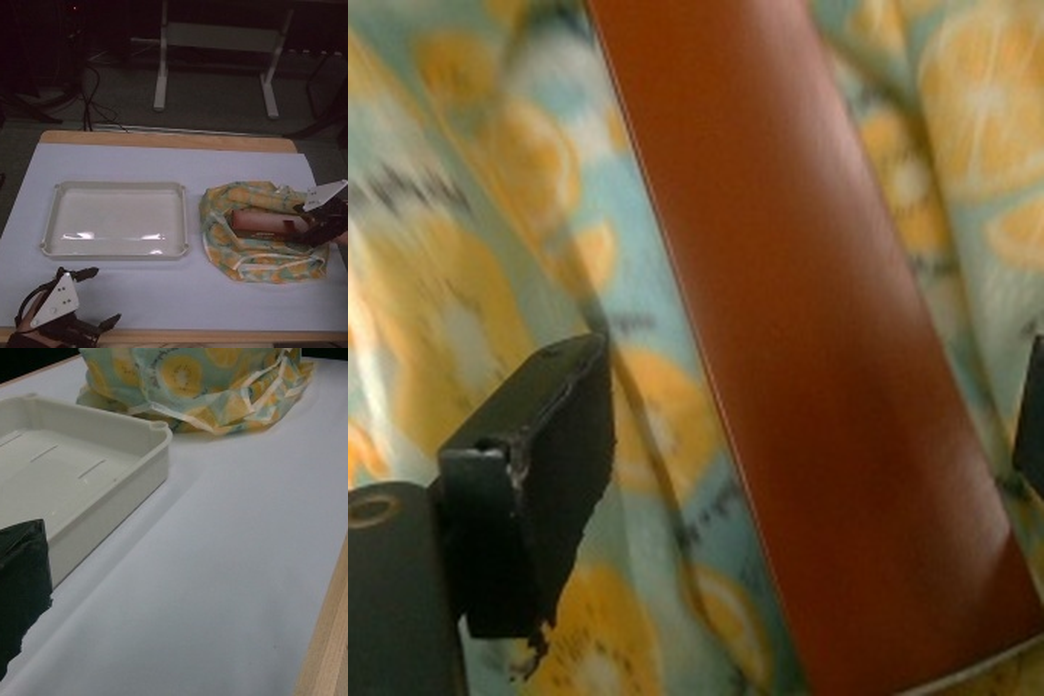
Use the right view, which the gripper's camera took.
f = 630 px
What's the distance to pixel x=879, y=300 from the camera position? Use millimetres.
around 129 millimetres
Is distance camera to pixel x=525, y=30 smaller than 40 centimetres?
yes
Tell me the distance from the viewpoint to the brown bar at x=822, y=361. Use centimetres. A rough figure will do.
around 13 centimetres
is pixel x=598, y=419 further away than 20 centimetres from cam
no
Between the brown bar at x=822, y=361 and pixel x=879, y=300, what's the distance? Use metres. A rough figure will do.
around 0.02 metres
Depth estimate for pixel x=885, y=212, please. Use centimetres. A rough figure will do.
around 13 centimetres
